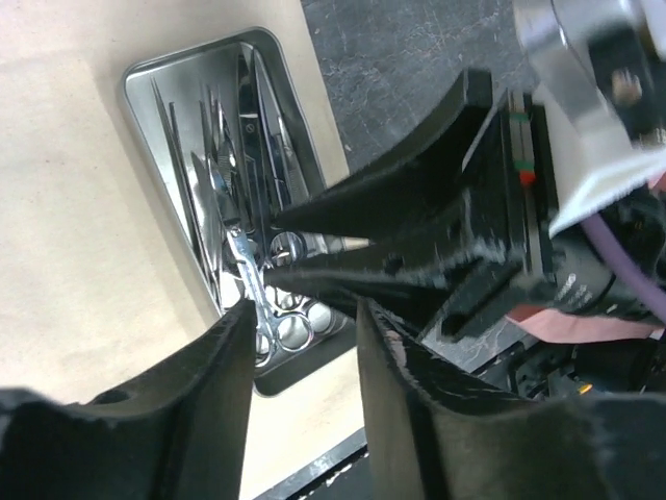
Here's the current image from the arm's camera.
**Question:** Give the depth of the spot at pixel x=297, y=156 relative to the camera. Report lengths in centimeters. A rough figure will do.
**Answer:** ~28 cm

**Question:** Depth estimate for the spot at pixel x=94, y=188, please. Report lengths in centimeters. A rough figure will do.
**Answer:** ~23 cm

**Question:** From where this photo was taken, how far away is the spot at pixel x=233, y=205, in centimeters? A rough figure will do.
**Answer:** ~27 cm

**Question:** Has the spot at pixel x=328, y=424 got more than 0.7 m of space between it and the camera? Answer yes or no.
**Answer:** no

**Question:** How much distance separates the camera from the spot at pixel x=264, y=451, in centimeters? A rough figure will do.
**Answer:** ~31 cm

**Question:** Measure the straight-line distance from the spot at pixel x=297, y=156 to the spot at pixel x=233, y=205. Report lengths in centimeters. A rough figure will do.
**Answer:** ~5 cm

